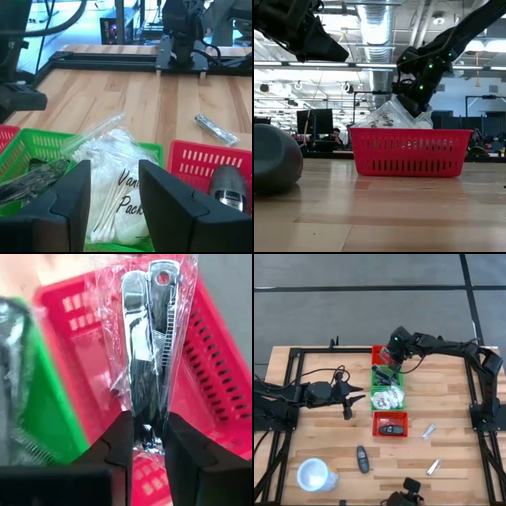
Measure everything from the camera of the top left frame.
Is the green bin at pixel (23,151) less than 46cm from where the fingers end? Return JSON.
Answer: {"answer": true}
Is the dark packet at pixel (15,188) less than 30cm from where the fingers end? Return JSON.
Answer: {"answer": true}
